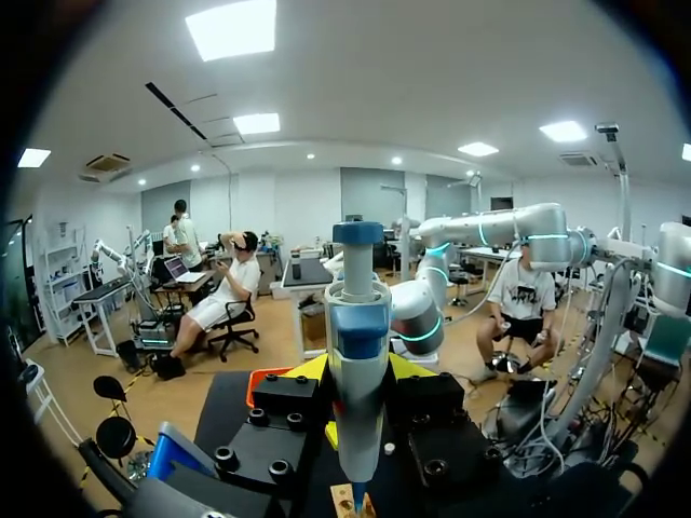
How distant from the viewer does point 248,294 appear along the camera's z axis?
1956 millimetres

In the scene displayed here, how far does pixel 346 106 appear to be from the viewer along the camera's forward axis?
2219 mm

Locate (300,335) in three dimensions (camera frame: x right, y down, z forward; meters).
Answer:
(-0.501, 0.592, 1.987)

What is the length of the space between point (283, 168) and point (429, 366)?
4890 mm

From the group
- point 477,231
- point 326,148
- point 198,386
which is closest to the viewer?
point 477,231

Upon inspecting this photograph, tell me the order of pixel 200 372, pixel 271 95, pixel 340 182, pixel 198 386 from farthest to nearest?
pixel 340 182 > pixel 271 95 > pixel 200 372 > pixel 198 386

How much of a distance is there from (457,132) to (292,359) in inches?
147.85

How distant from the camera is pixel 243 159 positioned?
3.51m

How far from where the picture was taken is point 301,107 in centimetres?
215.0

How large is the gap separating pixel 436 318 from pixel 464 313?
282.1 centimetres

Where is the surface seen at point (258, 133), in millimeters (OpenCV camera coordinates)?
(-1425, -2005, 2703)

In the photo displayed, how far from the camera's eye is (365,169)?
529.6 centimetres

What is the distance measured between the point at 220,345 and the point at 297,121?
2.95 metres

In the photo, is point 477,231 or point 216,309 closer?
point 477,231

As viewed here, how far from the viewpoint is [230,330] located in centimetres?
206.5

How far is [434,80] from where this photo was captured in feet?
5.07

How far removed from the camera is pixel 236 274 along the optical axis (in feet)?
6.40

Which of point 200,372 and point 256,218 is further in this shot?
point 256,218

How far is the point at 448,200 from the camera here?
19.834 ft

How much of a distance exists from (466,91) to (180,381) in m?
3.94

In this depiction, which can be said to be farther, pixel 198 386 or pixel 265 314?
pixel 265 314

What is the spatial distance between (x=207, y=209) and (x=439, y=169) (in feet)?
18.86

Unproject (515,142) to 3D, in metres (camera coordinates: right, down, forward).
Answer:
(2.646, -2.110, 2.676)
